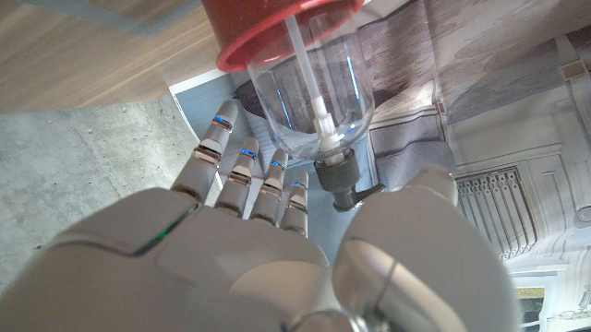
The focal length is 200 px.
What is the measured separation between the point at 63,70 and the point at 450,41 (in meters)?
0.598

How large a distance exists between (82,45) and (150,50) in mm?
71

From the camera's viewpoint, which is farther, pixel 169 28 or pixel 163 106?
pixel 163 106

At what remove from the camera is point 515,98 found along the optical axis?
0.382 meters

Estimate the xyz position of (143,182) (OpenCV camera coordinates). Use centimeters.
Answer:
(-30.5, 2.1, 42.2)

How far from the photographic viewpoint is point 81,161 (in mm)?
326

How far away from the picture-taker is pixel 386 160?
445mm

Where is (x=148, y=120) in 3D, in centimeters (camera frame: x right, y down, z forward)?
(-33.4, -10.9, 47.6)

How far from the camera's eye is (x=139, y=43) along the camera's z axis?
0.228 meters

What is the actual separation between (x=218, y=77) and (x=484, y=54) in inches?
21.25

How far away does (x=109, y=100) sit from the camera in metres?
0.362

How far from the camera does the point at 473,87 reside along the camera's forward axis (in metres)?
0.412

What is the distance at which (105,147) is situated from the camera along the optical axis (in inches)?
14.50

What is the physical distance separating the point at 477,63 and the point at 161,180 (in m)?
0.700

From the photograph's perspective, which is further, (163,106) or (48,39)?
(163,106)

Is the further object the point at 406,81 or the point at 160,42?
the point at 406,81

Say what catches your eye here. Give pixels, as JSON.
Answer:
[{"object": "red cup", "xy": [276, 22]}, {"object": "dispenser bottle", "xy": [314, 83]}]

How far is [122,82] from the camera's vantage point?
313 mm
